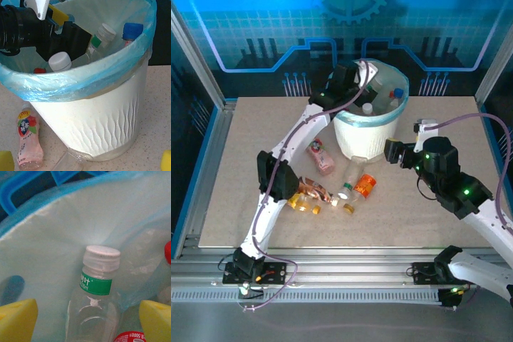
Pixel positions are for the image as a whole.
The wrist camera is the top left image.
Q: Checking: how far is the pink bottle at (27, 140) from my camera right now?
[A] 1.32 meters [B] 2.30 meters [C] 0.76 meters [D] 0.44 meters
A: [D] 0.44 meters
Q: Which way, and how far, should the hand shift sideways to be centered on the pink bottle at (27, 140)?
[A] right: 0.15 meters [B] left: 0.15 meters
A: [B] left: 0.15 meters
